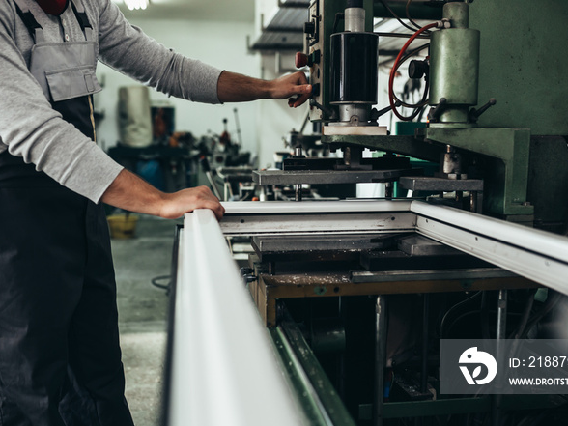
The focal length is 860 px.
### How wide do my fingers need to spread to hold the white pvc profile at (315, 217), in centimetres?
Approx. 7.5cm.

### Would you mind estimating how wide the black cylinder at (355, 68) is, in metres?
Approx. 0.114m.

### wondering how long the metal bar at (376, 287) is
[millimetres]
Approx. 634mm.

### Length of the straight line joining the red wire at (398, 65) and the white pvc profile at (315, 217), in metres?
Approx. 0.458m.

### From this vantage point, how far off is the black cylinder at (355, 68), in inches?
Approx. 84.3in.

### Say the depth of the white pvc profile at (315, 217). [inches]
Approx. 87.4in.

